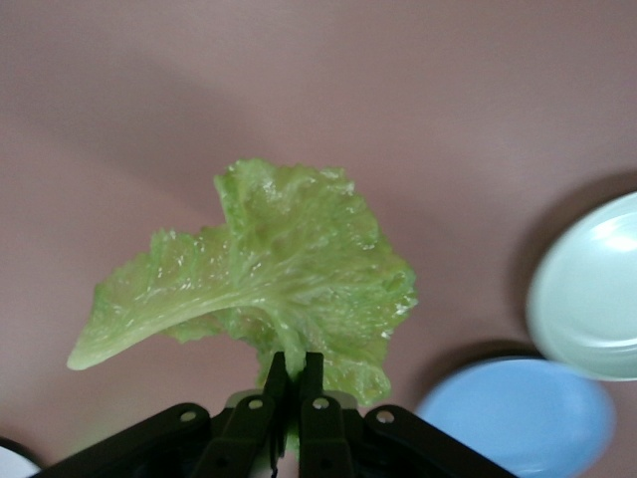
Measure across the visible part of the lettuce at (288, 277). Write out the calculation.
Actual size ≈ 11.9 cm
Edges: (132, 259), (414, 293)
Apparent size = √((414 − 132)² + (293 − 259)²) = 284 px
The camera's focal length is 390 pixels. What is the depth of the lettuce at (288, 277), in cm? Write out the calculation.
Distance = focal length × actual size ÷ apparent size = 390 × 11.9 ÷ 284 = 16.3 cm
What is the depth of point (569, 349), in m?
0.379
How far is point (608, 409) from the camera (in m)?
0.426
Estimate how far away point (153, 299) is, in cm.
14.8
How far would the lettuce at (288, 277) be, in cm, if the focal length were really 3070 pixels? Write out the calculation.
Distance = focal length × actual size ÷ apparent size = 3070 × 11.9 ÷ 284 = 128.6 cm
